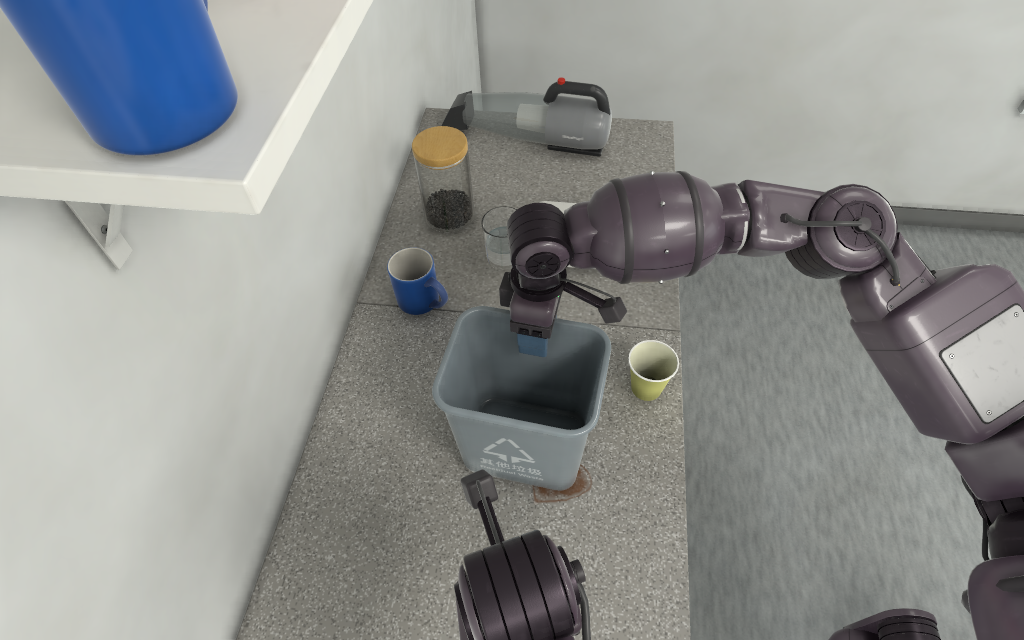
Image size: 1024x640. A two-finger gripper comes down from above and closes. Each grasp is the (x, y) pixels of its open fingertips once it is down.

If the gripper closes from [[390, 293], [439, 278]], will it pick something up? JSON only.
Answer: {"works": true}

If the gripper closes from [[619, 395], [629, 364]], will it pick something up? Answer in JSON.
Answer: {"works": false, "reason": "blocked"}

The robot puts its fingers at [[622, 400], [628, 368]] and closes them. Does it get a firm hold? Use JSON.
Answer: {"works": false, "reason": "blocked"}

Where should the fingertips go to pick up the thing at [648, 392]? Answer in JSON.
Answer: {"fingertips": [[625, 381], [669, 387]]}

